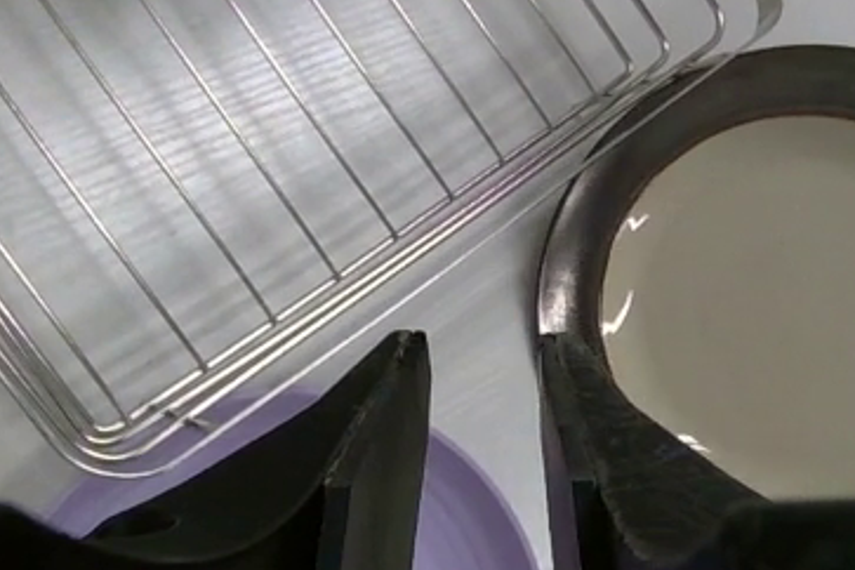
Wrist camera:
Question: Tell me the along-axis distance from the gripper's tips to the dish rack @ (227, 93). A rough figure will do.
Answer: 8 in

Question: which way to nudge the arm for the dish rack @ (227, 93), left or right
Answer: left

